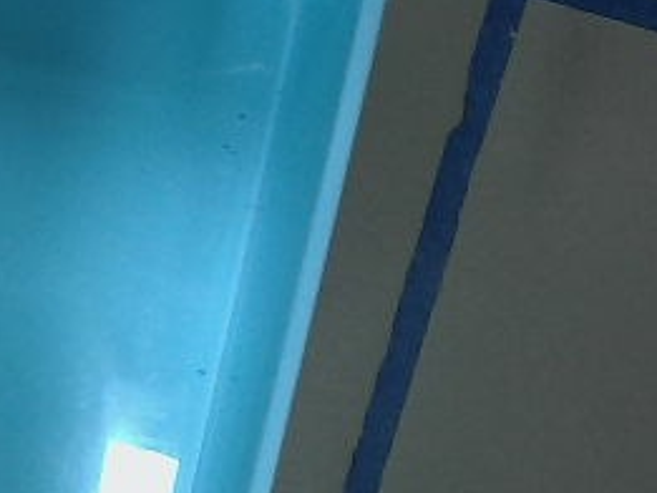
the point at column 650, row 300 distance from viewpoint (inches): 13.7
distance from the point at column 404, row 8 to the point at column 409, row 235 (inches): 2.5
camera-to-point at column 406, row 169 distance (inches): 13.3
the point at column 605, row 476 z-depth (inches): 13.9
the point at column 192, row 245 range from camera (inches): 13.1
sensor-to-point at column 409, row 235 distance (inches): 13.4
the point at column 94, row 79 range from camera (inches): 12.8
